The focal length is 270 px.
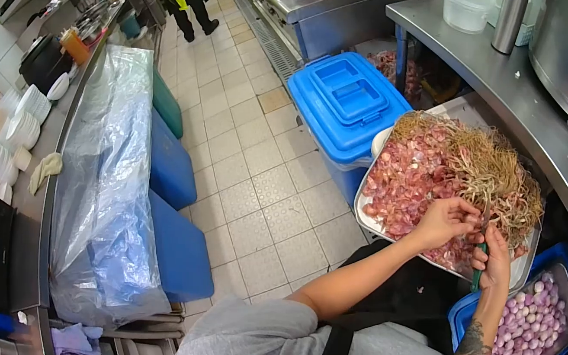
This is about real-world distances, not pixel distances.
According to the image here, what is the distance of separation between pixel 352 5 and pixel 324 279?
37.56 inches

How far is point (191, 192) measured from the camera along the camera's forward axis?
147.4 centimetres

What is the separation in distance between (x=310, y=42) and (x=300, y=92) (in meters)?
0.232

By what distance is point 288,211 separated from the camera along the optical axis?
134.0 cm

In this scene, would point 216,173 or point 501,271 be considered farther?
point 216,173

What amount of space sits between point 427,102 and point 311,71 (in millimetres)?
848

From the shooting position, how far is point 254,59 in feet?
6.802

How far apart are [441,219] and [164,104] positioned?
1.616 m

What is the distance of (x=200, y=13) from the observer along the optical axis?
2434 millimetres

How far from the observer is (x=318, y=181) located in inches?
53.45

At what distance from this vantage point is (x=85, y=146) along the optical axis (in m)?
0.881

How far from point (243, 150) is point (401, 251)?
4.404ft

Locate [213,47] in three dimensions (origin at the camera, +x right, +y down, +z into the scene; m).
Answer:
(-0.736, -1.295, 2.395)

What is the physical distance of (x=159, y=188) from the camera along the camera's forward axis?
1.149 metres

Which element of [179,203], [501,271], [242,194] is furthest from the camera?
[242,194]

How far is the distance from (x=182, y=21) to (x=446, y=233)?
3116 millimetres

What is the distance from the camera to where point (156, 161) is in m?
1.197

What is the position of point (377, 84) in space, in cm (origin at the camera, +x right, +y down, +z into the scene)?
(30.4, -30.4, 79.8)

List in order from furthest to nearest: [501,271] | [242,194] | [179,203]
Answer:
[242,194] → [179,203] → [501,271]

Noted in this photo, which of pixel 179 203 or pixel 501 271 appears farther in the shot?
pixel 179 203

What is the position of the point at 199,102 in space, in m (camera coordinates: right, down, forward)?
(-0.661, -0.573, 1.946)

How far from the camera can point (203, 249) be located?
1298 millimetres
